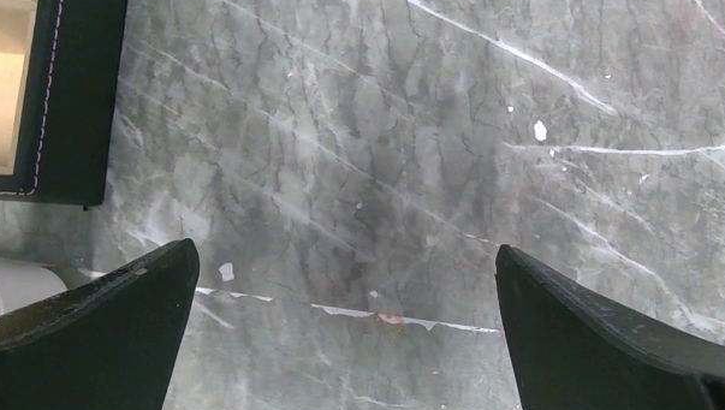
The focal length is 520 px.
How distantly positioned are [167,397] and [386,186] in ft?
0.40

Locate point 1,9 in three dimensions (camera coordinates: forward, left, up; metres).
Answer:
(0.181, 0.127, 0.069)

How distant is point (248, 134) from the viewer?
22.0cm

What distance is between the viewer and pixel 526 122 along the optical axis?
0.22m

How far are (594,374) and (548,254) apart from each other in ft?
0.43

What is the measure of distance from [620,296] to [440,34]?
0.13 meters

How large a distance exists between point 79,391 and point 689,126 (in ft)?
0.77

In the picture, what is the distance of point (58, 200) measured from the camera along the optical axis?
0.20 meters

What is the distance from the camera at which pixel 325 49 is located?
0.22 meters

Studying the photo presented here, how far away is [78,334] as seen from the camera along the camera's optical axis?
0.09m

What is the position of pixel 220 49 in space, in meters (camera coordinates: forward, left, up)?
(0.225, 0.062, 0.068)

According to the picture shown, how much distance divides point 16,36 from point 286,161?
116 millimetres

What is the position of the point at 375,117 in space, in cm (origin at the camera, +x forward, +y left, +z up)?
(21.9, -0.6, 3.7)

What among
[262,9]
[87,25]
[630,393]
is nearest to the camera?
[630,393]

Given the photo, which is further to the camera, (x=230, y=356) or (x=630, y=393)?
(x=230, y=356)

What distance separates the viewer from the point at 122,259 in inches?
8.53

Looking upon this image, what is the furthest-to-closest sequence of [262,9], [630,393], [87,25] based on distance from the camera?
[262,9]
[87,25]
[630,393]

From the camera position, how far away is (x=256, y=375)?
0.21m

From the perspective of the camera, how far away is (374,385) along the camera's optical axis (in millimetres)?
208

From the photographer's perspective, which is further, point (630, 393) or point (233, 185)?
point (233, 185)

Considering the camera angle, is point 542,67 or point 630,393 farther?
point 542,67

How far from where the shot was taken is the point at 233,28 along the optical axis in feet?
0.74

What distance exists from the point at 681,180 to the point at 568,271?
0.200ft
